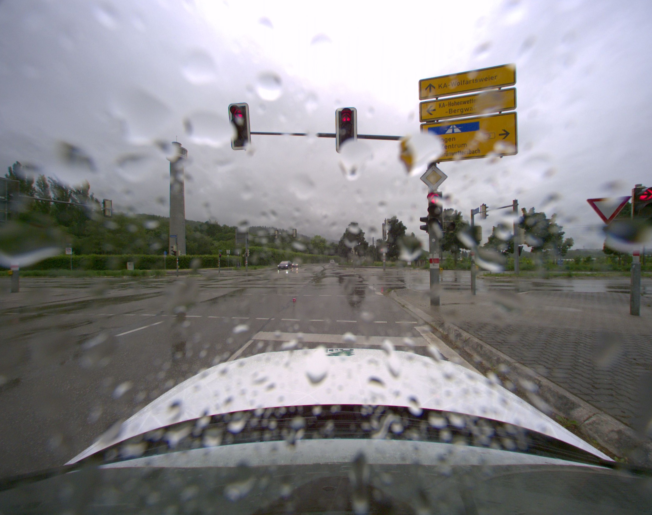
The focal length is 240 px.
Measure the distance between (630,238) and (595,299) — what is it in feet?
131

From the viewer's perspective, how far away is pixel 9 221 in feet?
43.0

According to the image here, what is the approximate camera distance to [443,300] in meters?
7.83

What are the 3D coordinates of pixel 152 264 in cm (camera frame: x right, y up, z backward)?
(-3165, -154, -4344)

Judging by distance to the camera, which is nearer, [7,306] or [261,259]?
[7,306]

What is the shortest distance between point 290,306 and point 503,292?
9.13 metres

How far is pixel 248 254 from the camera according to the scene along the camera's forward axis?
1535 inches

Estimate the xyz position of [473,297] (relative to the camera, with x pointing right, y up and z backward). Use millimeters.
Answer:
(5186, -1499, -8842)

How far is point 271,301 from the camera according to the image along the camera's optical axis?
870cm

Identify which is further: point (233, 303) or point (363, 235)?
point (363, 235)

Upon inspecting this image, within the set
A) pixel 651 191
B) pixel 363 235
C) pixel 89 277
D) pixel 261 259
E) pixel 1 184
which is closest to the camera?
pixel 651 191

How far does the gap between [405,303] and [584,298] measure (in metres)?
6.55

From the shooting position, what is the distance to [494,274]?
1750 cm

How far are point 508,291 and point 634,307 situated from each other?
368 cm

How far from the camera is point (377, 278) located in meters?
17.8

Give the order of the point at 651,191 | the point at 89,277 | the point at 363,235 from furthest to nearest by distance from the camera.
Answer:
the point at 363,235 > the point at 89,277 > the point at 651,191

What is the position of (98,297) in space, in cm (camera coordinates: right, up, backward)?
(-1030, -183, -1083)

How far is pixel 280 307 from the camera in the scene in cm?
756

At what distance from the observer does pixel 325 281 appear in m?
16.8

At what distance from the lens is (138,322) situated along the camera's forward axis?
6.06m

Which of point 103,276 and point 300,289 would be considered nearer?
point 300,289

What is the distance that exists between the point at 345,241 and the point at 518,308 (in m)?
46.5

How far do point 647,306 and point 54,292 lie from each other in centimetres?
2447
